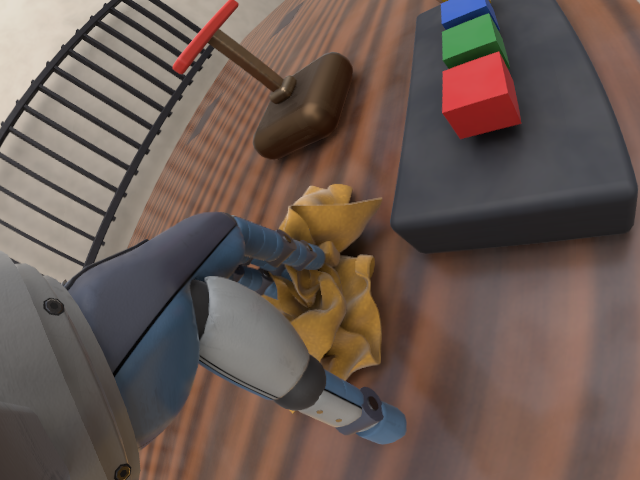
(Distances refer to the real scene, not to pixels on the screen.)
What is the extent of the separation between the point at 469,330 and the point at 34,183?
2499 mm

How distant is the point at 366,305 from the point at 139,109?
2665mm

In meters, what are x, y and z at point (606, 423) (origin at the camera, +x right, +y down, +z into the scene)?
(0.111, 0.071, 0.077)

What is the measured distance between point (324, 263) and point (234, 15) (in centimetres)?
367.2

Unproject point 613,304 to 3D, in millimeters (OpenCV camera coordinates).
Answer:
(123, 27, 95)

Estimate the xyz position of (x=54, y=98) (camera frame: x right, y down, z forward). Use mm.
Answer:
(-1814, -967, 1555)

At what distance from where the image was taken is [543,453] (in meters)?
0.090

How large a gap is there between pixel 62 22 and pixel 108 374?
3.136 metres

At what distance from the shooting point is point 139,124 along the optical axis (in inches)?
84.68

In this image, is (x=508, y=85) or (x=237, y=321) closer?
(x=237, y=321)

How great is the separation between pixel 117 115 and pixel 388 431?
2679 mm

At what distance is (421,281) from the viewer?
174mm

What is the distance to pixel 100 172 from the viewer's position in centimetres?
193.3

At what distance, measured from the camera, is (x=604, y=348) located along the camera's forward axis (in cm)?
9.1

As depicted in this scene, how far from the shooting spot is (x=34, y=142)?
1449 millimetres

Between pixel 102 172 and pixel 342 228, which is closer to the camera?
pixel 342 228

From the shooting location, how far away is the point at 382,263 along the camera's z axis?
200 mm

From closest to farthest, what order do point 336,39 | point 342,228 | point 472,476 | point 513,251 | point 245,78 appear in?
point 472,476, point 513,251, point 342,228, point 336,39, point 245,78

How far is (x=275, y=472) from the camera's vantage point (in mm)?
180

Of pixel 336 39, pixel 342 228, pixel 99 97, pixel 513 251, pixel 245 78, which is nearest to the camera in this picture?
pixel 513 251

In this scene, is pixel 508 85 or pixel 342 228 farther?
pixel 342 228

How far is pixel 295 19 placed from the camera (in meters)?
0.769

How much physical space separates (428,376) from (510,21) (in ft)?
0.717
